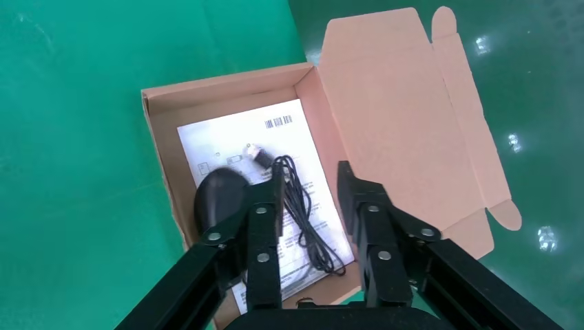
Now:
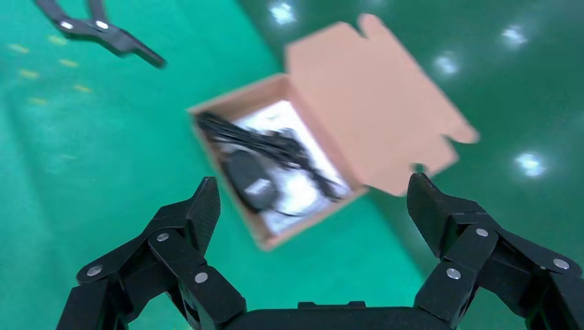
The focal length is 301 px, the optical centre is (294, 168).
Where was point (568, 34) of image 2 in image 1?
out of view
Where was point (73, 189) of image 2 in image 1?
out of view
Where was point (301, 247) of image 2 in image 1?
out of view
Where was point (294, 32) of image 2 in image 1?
out of view
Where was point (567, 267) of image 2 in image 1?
on the gripper
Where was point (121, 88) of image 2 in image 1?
out of view
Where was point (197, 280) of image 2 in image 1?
on the gripper
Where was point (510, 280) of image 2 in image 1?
on the gripper
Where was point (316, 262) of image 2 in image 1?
out of view
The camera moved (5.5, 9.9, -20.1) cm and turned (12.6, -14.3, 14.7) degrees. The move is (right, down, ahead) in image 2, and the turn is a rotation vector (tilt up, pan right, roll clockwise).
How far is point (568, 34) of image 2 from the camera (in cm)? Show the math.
Match in image 1: out of view, so can't triangulate
Estimated depth ≈ 68.9 cm
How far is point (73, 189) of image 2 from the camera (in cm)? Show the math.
Match in image 1: out of view, so can't triangulate
Estimated depth ≈ 37.9 cm
